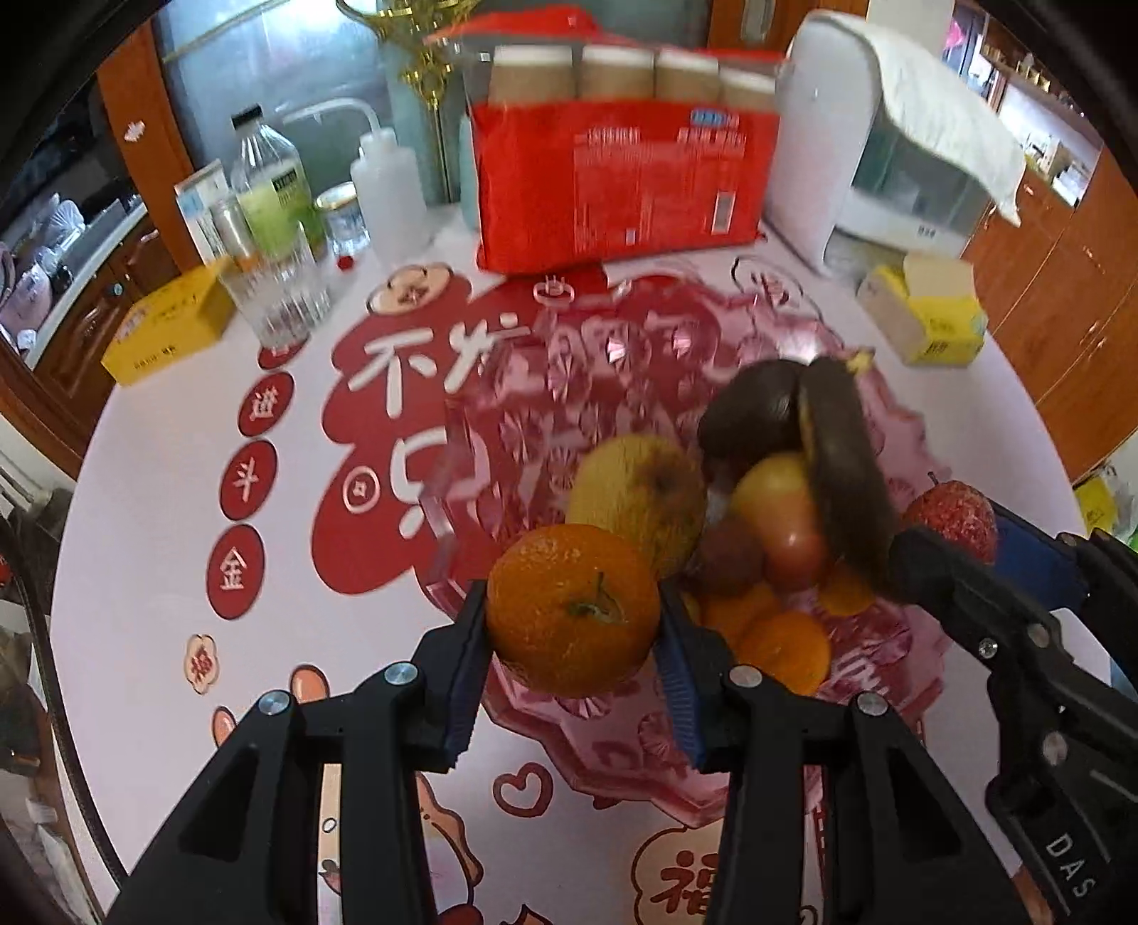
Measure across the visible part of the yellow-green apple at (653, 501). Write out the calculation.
Physical span ≈ 5.9 cm
Opposite edges: (583, 459), (701, 530)
Span in the image = √((701 − 583)² + (530 − 459)²) = 138 px
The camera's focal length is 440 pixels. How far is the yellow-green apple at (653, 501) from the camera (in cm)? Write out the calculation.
Depth = focal length × physical span ÷ span in the image = 440 × 5.9 ÷ 138 = 18.8 cm
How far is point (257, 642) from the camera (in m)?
0.198
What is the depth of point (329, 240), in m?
0.354
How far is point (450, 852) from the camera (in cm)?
15.4
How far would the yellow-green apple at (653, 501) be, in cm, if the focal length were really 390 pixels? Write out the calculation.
Depth = focal length × physical span ÷ span in the image = 390 × 5.9 ÷ 138 = 16.7 cm
